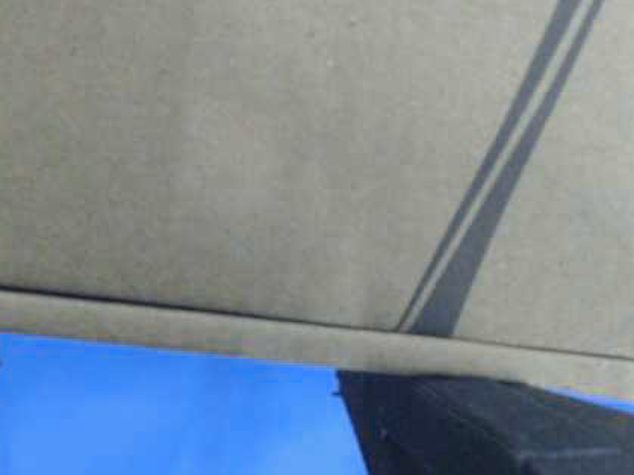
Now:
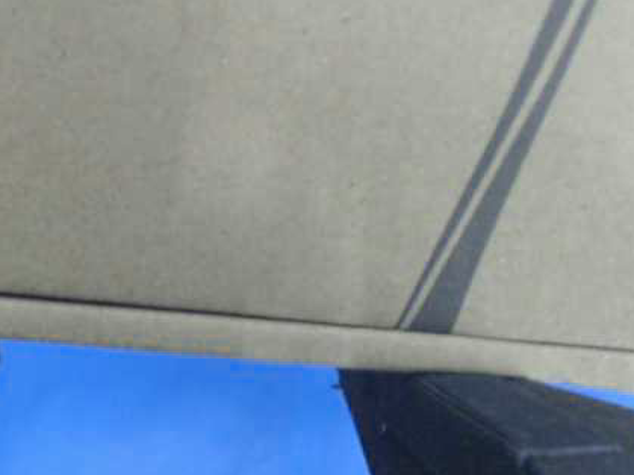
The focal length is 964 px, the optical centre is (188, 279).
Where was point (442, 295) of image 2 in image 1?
moved
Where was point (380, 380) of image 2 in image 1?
on the gripper
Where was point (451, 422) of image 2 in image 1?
on the gripper
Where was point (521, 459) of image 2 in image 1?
on the gripper
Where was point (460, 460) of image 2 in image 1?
on the gripper
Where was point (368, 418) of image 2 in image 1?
on the gripper
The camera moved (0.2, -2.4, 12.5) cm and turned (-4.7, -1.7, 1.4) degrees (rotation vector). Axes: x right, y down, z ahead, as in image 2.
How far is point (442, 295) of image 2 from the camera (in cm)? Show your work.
Same point in image 1: it moved, so can't triangulate
Depth ~ 12.2 cm
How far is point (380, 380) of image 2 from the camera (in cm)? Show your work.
Same point in image 1: it moves with the camera, so can't triangulate
Depth ~ 13.8 cm
